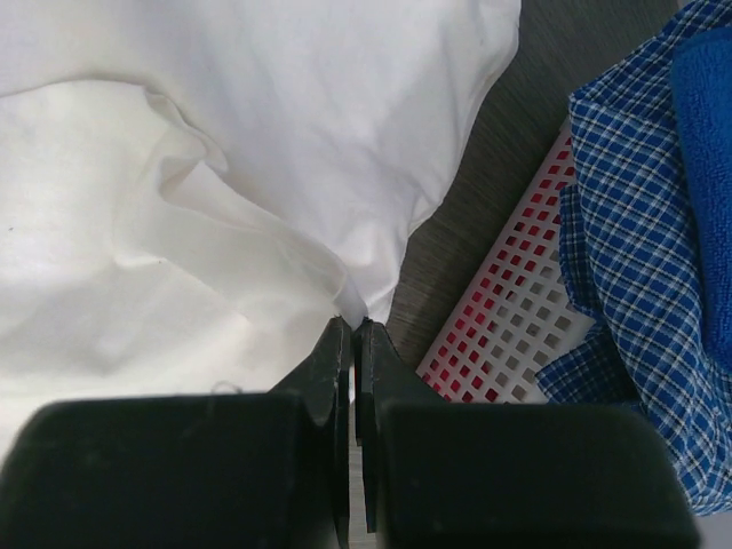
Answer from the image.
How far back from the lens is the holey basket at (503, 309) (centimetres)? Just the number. 26.5
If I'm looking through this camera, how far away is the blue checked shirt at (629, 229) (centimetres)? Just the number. 15.5
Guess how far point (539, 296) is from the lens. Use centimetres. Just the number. 24.6
